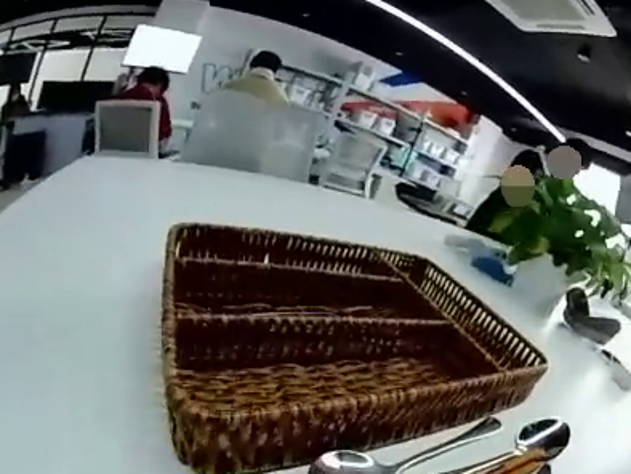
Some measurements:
Question: Could you estimate how far the brown woven wicker tray at (345,373) is from the camera? Use a full sentence.
Answer: Along the camera's viewing axis, the brown woven wicker tray at (345,373) is 24.1 cm out.

Question: Estimate the distance from the camera to the potted plant at (569,229). Use a full sentence.
Answer: The potted plant at (569,229) appears at a camera distance of 53.8 cm.

Question: How much distance separates the camera from the spot at (364,109)? Use a full sentence.
Answer: The distance between the camera and the spot at (364,109) comes out to 418.3 cm.

Question: Are the camera and the spoons at (393,473) more than 6.9 cm apart? (yes/no)
Answer: yes

Question: How big is the depth gap between the spot at (223,242) and the spot at (457,372)? Use a full sentence.
Answer: From the viewpoint, the spot at (223,242) is farther than the spot at (457,372) by approximately 7.5 cm.

Question: What distance is the spot at (462,68) from the camera at? Use a full sentence.
Answer: From the lens, the spot at (462,68) is about 388.7 cm away.

Question: depth from camera for the spot at (570,396)
Use a full sentence.
Answer: The depth at the spot at (570,396) is 29.5 cm.

Question: The spot at (180,338) from the potted plant at (569,229), distance? Use a full sentence.
Answer: The spot at (180,338) and the potted plant at (569,229) are 68.2 cm apart.

